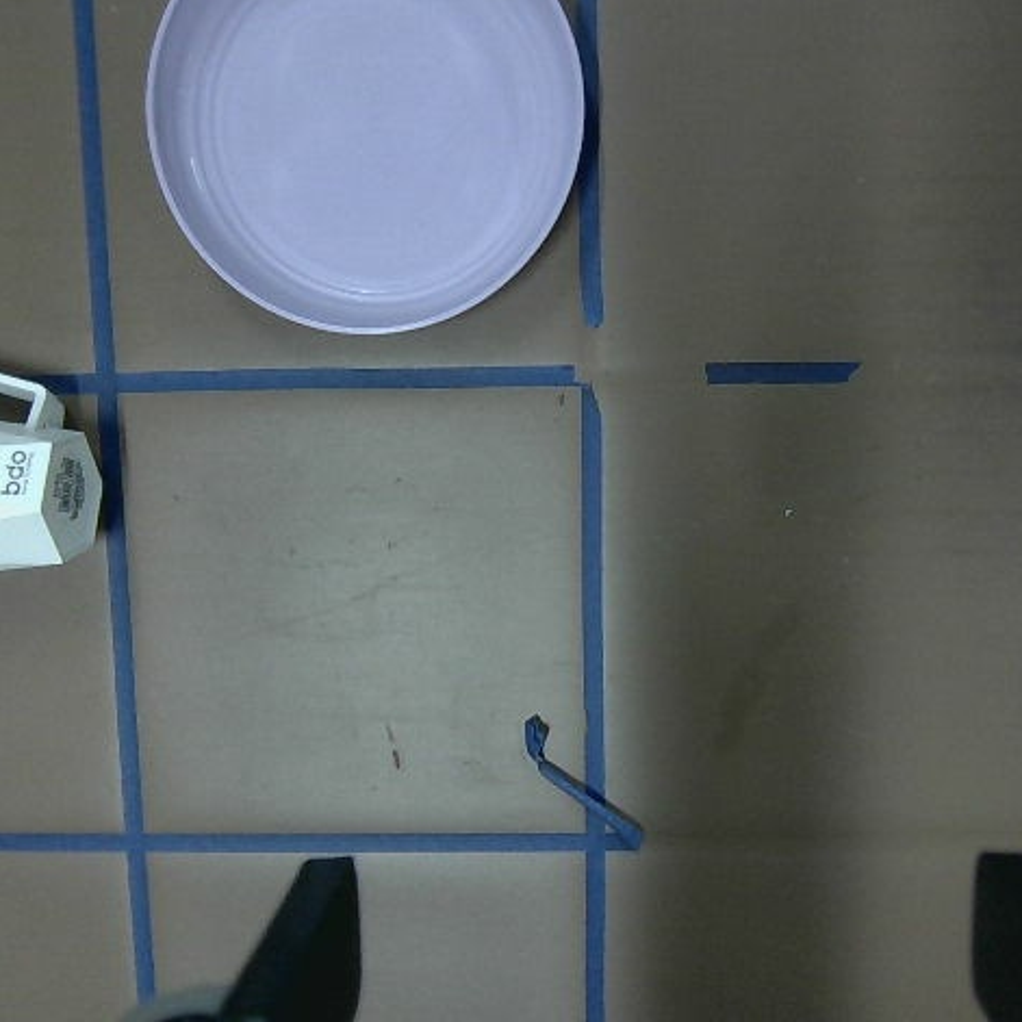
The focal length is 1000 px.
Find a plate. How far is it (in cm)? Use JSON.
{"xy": [363, 142], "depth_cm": 47.3}
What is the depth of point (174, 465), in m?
0.50
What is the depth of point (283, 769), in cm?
51.8
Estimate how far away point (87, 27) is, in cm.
47.4
